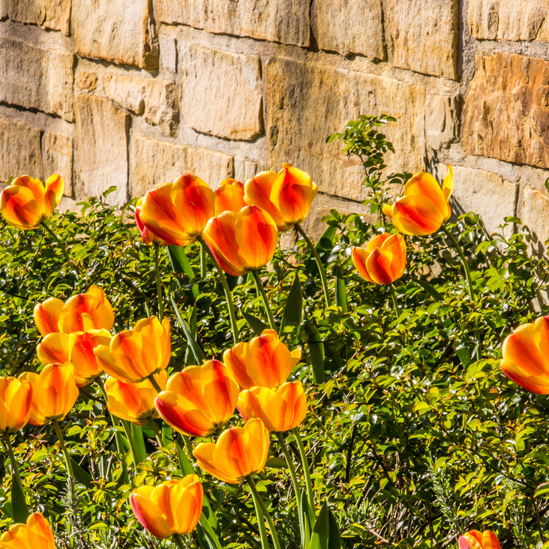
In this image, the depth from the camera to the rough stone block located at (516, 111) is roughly 1.82 m.
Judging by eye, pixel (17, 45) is 2.43 m from the camera.
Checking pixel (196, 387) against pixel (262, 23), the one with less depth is pixel (196, 387).
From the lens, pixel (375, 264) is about 1.67 m away.
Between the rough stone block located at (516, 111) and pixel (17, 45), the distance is 0.91 m.
